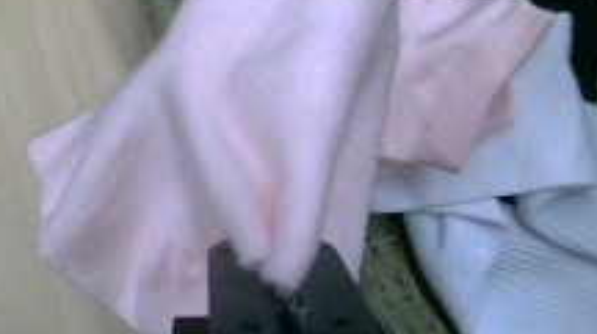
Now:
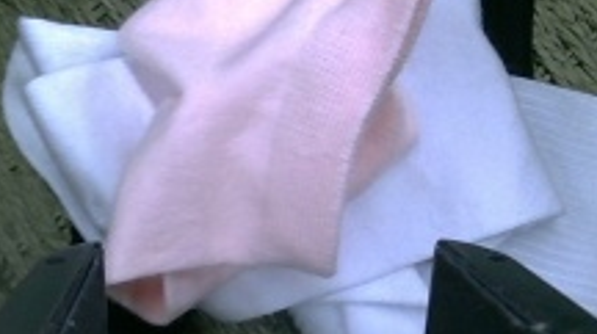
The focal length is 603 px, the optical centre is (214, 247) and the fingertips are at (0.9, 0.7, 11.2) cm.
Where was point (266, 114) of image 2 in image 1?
[440, 74]
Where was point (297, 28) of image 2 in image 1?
[468, 28]
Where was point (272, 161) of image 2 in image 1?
[437, 101]
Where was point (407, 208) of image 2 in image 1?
[500, 163]
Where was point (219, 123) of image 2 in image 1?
[412, 73]
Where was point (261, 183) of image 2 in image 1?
[427, 114]
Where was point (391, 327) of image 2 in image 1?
[474, 236]
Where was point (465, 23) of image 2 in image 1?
[561, 56]
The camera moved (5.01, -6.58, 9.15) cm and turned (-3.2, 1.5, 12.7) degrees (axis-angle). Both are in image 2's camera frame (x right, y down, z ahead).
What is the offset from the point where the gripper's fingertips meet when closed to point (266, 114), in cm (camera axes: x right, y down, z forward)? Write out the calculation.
In image 1: (440, 74)
Lens distortion: small
Without the rotation = (440, 74) rotated by (3.2, -1.5, -12.7) degrees = (379, -6)
Disparity in y = -6 − 114 = -120 px
Pixels from centre = -6 − 247 = -253 px
Depth = (focal length × move down − pixels from centre × move ahead) ÷ disparity = (603 × (-6.58) − (-253) × 9.15) ÷ (-120) = (-3967.74 − (-2314.95)) ÷ (-120) = -1652.79 ÷ (-120) = 13.8 cm
Right of the camera = (x − centre x) × depth ÷ focal length = (266 − 214) × 13.8 ÷ 603 = 1.2 cm
Down from the camera = (y − centre y) × depth ÷ focal length = (114 − 247) × 13.8 ÷ 603 = -3.0 cm
Offset = (right, down, depth) − fingertips = (1.2, -3.0, 13.8) − (0.9, 0.7, 11.2) = (0.3, -3.7, 2.6) cm
Is that point where the fingertips would close? no
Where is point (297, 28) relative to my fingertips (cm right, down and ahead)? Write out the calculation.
In image 1: (468, 28)
Lens distortion: small
Without the rotation = (468, 28) rotated by (3.2, -1.5, -12.7) degrees = (397, -58)
Disparity in x = 397 − 297 = 100 px
Pixels from centre = 397 − 214 = 183 px
Depth = (focal length × move right − pixels from centre × move ahead) ÷ disparity = (603 × 5.01 − 183 × 9.15) ÷ 100 = (3021.03 − 1674.45) ÷ 100 = 1346.58 ÷ 100 = 13.5 cm
Right of the camera = (x − centre x) × depth ÷ focal length = (297 − 214) × 13.5 ÷ 603 = 1.9 cm
Down from the camera = (y − centre y) × depth ÷ focal length = (28 − 247) × 13.5 ÷ 603 = -4.9 cm
Offset = (right, down, depth) − fingertips = (1.9, -4.9, 13.5) − (0.9, 0.7, 11.2) = (1.0, -5.6, 2.3) cm
Is that point where the fingertips would close? no
